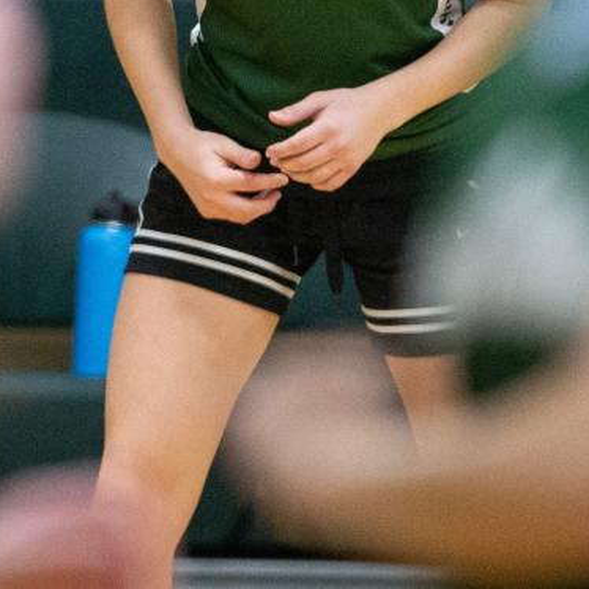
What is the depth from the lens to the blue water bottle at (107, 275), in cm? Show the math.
Opposite edges: (115, 191), (78, 377)
Actual size across the line of sight ≈ 22.4 cm
Apparent size = √((115 − 78)² + (377 − 191)²) = 190 px
Focal length ≈ 10680 px
Distance = focal length × actual size ÷ apparent size = 10680 × 22.4 ÷ 190 = 1259.1 cm
